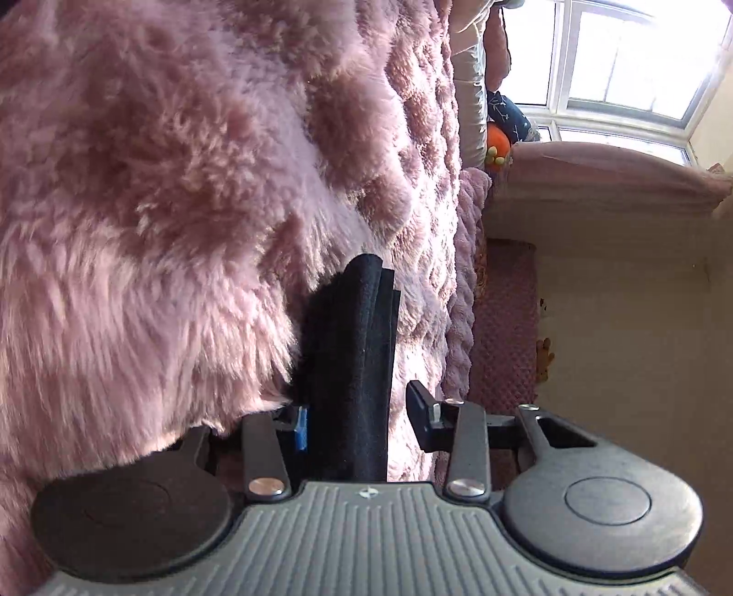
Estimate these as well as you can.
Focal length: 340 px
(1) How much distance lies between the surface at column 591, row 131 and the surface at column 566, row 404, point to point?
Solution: around 1.80m
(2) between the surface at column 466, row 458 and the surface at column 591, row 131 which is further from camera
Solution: the surface at column 591, row 131
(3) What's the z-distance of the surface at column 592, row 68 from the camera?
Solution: around 1.24m
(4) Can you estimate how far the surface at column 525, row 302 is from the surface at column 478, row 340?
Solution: around 0.41m
